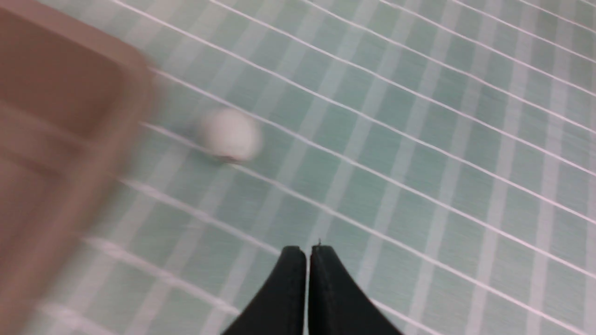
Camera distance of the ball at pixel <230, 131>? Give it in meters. Approximately 0.326m.
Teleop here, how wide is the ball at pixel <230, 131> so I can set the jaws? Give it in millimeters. Around 52mm, I'd say.
